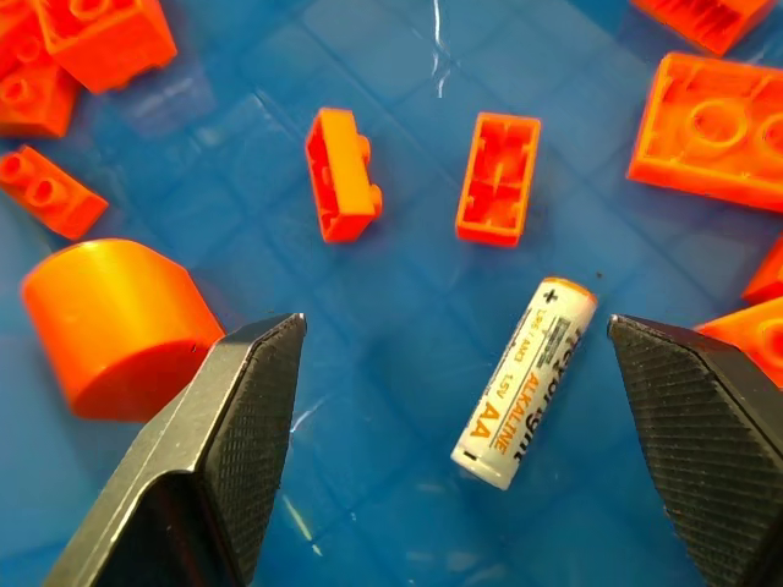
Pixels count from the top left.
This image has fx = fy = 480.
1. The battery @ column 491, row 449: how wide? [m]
0.014 m.
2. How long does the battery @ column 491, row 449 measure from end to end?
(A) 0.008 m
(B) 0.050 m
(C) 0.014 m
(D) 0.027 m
(B) 0.050 m
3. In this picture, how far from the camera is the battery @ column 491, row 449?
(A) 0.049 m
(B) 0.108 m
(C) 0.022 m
(B) 0.108 m
